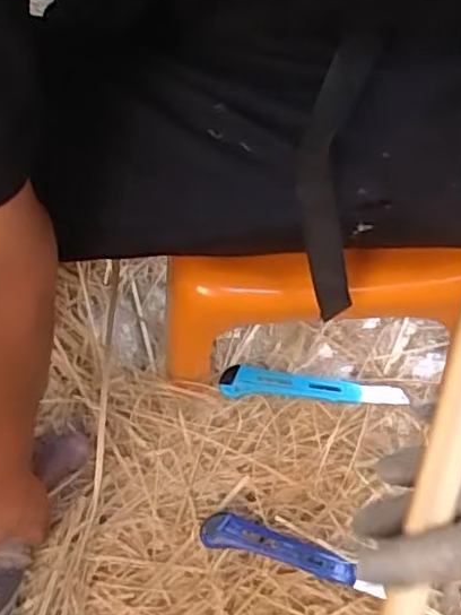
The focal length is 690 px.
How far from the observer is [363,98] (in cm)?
38.3

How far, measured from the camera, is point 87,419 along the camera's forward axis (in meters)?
0.693

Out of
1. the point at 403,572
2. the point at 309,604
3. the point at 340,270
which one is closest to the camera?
the point at 403,572

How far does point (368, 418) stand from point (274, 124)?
0.390m

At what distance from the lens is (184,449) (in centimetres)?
68.1

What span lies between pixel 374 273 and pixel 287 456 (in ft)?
0.724

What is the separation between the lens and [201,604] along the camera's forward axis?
619 millimetres

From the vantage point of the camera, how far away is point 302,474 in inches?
26.13

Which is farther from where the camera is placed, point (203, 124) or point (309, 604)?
point (309, 604)

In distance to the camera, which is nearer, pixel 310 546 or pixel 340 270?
pixel 340 270

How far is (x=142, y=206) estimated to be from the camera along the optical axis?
400 millimetres

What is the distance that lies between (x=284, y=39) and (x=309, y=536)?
435 millimetres

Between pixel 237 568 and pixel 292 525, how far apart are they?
0.063 metres

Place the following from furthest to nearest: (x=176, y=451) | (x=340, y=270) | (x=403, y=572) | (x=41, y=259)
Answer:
(x=176, y=451), (x=340, y=270), (x=41, y=259), (x=403, y=572)

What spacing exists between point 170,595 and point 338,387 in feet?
0.831

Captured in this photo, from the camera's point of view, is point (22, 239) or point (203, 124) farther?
point (203, 124)

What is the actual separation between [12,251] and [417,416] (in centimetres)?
49.3

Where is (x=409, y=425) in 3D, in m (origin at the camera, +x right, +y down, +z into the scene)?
(0.183, 0.121, 0.702)

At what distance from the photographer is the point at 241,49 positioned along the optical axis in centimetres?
38.9

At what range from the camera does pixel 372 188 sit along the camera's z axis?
41.8 cm

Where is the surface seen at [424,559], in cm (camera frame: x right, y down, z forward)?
(9.1, 11.8, 32.3)

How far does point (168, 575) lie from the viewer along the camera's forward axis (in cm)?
63.3

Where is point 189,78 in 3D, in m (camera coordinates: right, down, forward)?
(-0.023, -0.128, 0.390)
